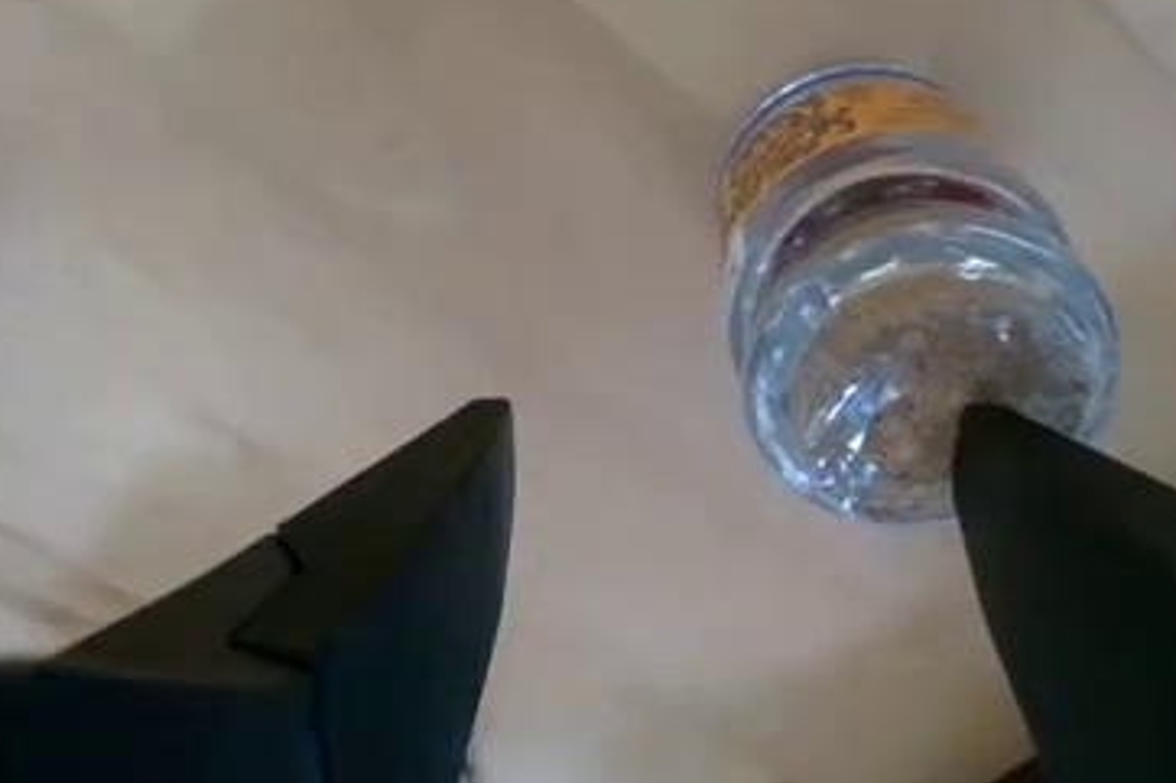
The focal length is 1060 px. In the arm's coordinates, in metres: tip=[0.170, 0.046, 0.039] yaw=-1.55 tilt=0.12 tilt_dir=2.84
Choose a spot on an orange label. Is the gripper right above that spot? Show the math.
Orange label: at (852, 112)
Spot straight below the gripper: (750, 433)
Error right in the picture ≈ 0.013 m
Error up in the picture ≈ 0.024 m
Picture right, in the arm's axes = (cos(yaw), sin(yaw)) = (cos(-1.55), sin(-1.55)) = (0.021, -1.000)
Picture up, in the arm's axes = (-sin(yaw), cos(yaw)) = (1.000, 0.021)
Move = error right × picture right + error up × picture up = 0.013 × (0.021, -1.000) + 0.024 × (1.000, 0.021) = (0.024, -0.012) m
Goal = tip + move = (0.170, 0.046) + (0.024, -0.012) = (0.194, 0.034) m
Length of the move = √(0.024² + (-0.012)²) = 0.027 m
Lined up (within 0.02 m)? 0.027 ≥ 0.02, so no
